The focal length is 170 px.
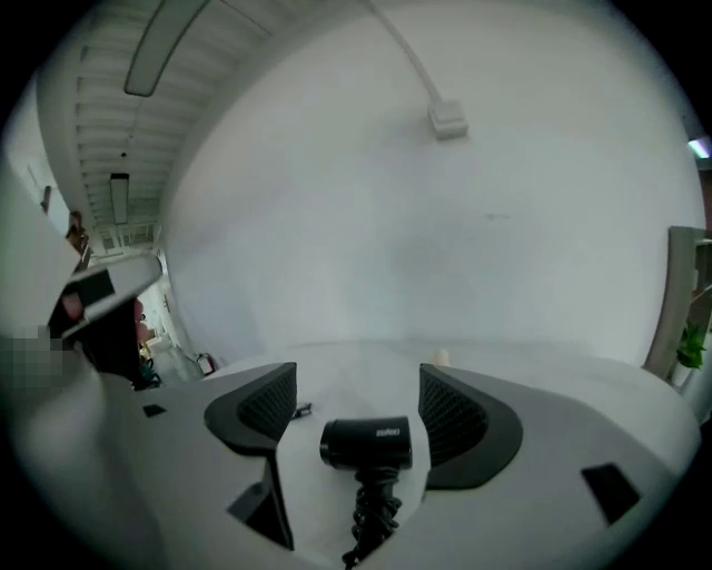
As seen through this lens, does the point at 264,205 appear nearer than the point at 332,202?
No

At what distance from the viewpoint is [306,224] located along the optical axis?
0.514 metres

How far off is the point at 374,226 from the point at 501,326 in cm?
43.8

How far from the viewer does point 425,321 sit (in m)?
0.438

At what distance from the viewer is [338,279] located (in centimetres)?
51.2

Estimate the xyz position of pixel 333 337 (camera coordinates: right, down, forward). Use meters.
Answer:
(-0.084, 0.195, 0.575)

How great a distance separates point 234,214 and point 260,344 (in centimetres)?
65.7

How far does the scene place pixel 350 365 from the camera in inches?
16.94

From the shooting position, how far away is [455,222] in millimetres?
359

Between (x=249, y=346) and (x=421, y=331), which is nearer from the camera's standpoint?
(x=421, y=331)

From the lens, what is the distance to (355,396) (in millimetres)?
319

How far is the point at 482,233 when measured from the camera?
34.0 cm

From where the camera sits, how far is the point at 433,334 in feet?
1.434

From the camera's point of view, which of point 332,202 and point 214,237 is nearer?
point 332,202

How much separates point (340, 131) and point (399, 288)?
0.496 m

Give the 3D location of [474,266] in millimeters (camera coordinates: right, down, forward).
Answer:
(288, -40, 363)

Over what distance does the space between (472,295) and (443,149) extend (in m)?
0.373

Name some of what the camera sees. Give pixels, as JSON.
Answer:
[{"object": "hair dryer", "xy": [366, 442]}]
